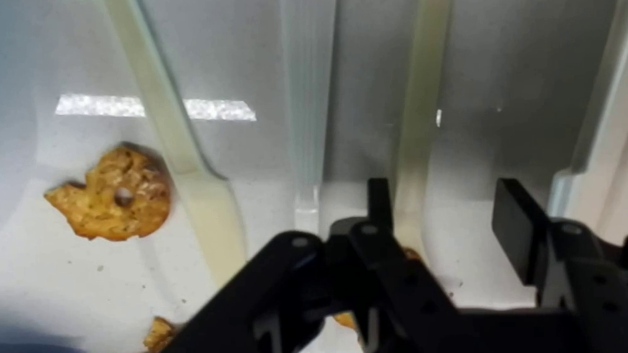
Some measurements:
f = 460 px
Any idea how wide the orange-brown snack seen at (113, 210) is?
2.8 centimeters

